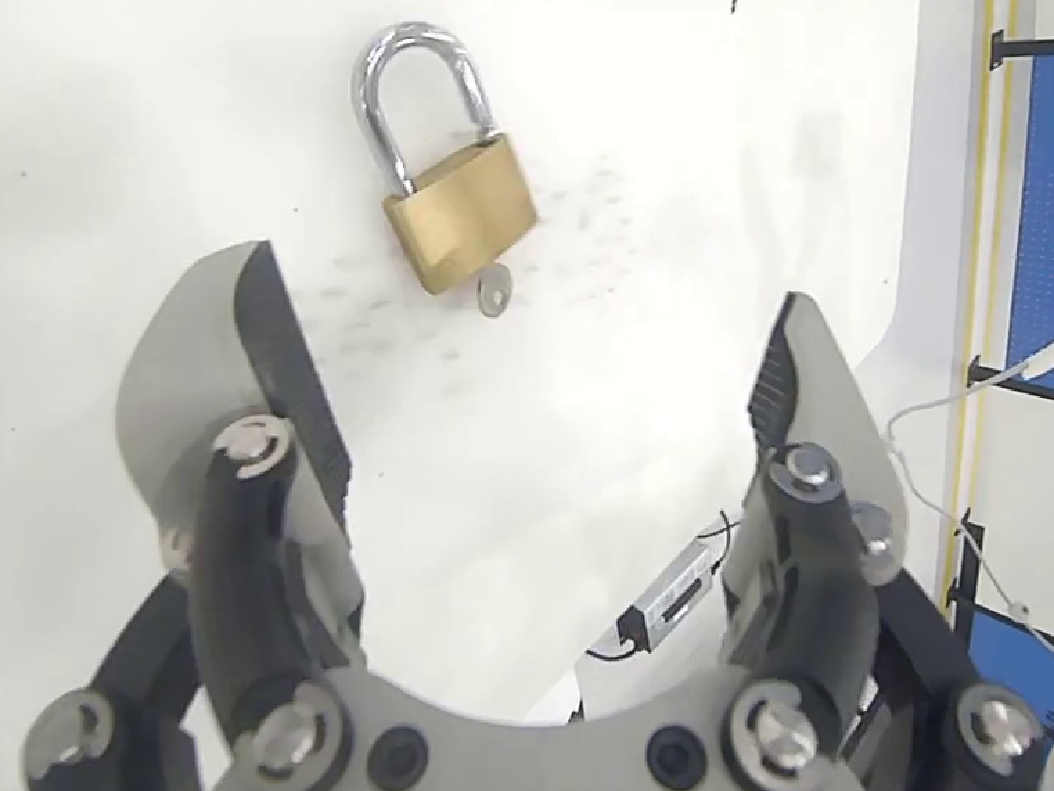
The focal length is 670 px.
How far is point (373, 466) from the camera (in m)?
0.21
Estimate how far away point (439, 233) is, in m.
0.20
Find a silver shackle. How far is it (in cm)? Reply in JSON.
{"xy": [410, 33], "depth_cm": 18.9}
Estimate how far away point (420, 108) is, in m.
0.20
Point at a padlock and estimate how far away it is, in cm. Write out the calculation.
Pixel: (466, 211)
Edges: (385, 29), (501, 306)
Apparent size = √((501 − 385)² + (306 − 29)²) = 300 px
Physical size ≈ 9.6 cm
Depth = focal length × physical size / apparent size = 670 × 9.6 / 300 = 21.4 cm
